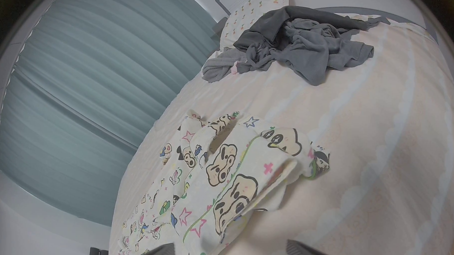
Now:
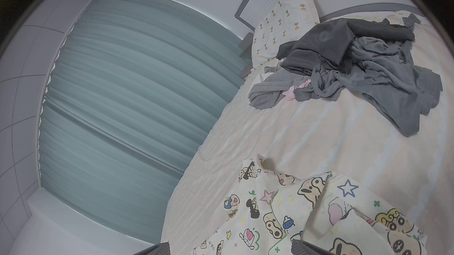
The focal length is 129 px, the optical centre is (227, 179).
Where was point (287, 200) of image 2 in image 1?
[199, 133]
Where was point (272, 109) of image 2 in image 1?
[219, 81]
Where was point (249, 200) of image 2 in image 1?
[179, 147]
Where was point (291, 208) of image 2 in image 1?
[201, 138]
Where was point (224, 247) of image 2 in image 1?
[158, 194]
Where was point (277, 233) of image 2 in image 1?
[191, 162]
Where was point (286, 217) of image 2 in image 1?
[197, 145]
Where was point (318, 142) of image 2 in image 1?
[241, 99]
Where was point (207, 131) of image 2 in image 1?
[166, 106]
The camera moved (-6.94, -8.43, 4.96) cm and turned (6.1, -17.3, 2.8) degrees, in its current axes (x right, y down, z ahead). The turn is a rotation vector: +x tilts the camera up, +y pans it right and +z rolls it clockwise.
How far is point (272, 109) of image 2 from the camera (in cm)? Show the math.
Same point in image 1: (219, 81)
Lens distortion: too large to triangulate
Depth by eye ≈ 39.7 cm
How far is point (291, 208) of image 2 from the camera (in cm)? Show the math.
Same point in image 1: (201, 138)
Lens distortion: too large to triangulate
Depth by eye ≈ 16.3 cm
